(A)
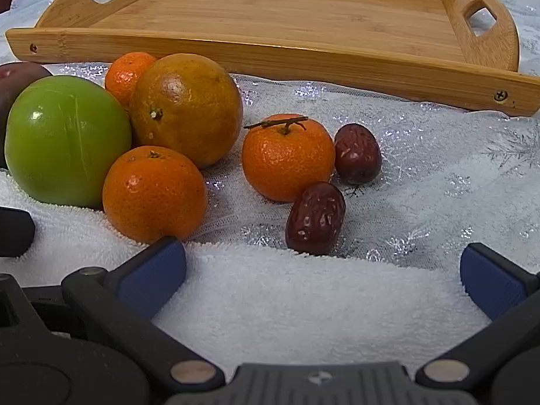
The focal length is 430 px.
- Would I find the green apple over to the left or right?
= left
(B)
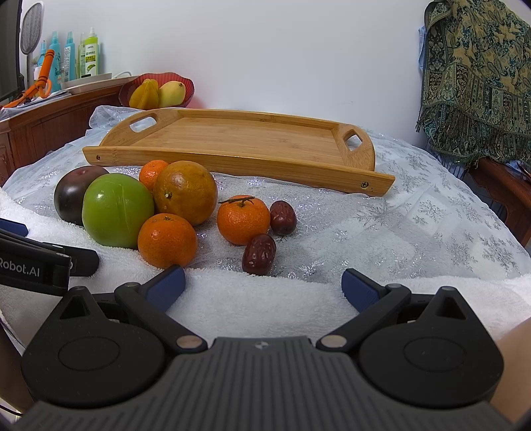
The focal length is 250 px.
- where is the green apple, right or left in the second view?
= left
